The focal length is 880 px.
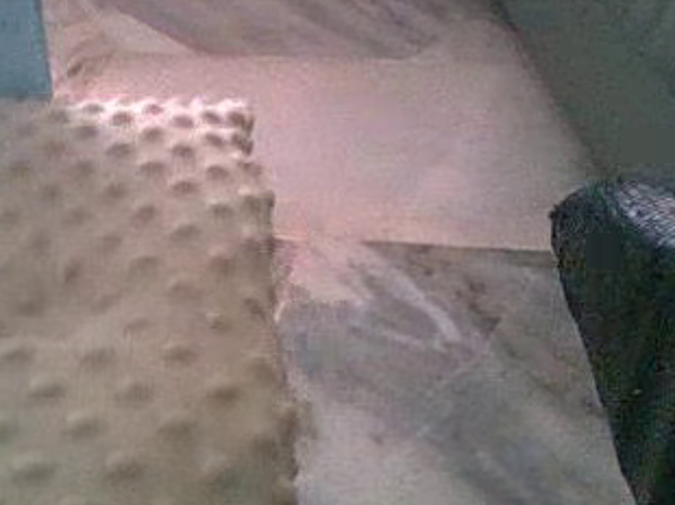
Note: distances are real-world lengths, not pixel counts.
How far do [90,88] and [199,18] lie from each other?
0.199 metres

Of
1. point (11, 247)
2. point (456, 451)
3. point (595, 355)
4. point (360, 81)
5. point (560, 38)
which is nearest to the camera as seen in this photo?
point (595, 355)

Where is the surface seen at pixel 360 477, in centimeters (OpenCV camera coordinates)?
(1.5, 18.1, 75.2)

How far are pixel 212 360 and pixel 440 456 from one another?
1.684 feet

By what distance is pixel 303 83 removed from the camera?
106.9cm

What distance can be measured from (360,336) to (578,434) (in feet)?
0.646

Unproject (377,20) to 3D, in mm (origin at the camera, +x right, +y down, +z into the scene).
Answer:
(52, -306, 1167)

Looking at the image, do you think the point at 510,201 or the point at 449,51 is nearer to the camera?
the point at 510,201

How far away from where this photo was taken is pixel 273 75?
1.074 metres

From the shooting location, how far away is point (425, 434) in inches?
30.87

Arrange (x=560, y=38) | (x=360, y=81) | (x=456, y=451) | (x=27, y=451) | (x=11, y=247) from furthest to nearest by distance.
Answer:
(x=360, y=81) → (x=560, y=38) → (x=456, y=451) → (x=11, y=247) → (x=27, y=451)

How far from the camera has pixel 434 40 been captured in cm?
114.2

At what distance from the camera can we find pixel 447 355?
2.747 ft

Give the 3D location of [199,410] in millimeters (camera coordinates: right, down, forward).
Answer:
(-43, 49, 278)

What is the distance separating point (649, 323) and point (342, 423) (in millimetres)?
706

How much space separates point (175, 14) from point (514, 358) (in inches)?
24.86

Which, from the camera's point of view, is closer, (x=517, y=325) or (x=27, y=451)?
(x=27, y=451)

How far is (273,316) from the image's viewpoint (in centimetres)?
31.5

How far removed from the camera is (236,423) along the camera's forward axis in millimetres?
277

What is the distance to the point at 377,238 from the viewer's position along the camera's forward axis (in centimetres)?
91.8

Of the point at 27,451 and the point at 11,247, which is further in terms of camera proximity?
the point at 11,247

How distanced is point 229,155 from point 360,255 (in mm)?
535

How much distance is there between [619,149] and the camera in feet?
2.856
